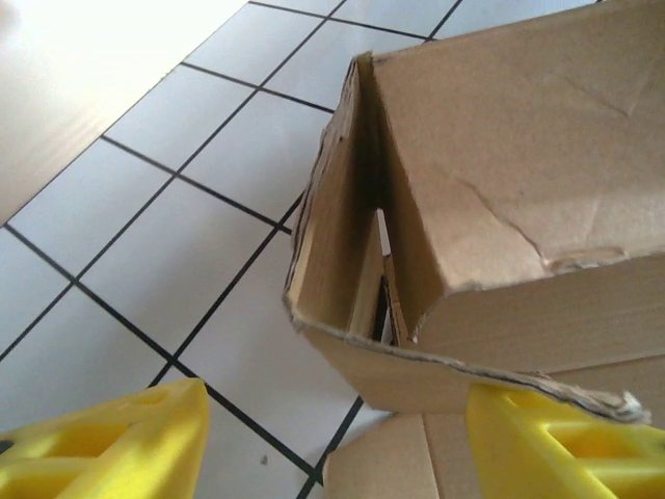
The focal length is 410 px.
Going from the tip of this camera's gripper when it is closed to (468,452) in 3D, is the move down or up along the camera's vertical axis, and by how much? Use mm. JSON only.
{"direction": "down", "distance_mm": 53}

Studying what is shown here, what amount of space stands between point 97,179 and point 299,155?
163 millimetres

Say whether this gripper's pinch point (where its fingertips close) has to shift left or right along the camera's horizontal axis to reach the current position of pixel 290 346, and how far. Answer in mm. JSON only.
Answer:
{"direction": "left", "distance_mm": 23}

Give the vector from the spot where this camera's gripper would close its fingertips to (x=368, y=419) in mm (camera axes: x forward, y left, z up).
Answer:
(99, -16, -45)

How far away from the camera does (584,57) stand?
0.259ft

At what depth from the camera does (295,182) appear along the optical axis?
0.900 feet

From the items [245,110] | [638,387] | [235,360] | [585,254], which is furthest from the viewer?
[245,110]

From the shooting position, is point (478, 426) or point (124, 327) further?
point (124, 327)

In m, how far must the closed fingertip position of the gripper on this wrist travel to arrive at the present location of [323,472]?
0.112

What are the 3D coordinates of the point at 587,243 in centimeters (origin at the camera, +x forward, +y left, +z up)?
(6.5, -4.1, 0.1)

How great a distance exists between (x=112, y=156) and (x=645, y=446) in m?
0.361

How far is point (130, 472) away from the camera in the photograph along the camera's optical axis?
2.42 inches

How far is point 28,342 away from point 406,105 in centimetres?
27.8

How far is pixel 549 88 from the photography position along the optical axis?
0.078 m

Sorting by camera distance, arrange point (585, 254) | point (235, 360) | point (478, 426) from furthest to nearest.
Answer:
point (235, 360), point (478, 426), point (585, 254)

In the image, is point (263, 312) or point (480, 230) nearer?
point (480, 230)

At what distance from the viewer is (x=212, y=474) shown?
194mm

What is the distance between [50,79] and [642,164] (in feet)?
1.187

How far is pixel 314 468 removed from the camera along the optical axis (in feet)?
0.612

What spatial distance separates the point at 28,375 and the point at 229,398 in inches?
5.11

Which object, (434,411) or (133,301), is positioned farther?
(133,301)

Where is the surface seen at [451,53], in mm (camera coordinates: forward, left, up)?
(85, -25, 41)

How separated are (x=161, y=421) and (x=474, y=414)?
2.55 inches

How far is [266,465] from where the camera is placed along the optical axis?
19.1 cm

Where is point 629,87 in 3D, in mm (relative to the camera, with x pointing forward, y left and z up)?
(75, -55, 30)

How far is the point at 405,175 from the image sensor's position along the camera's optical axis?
0.076 meters

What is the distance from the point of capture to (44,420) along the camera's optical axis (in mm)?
224
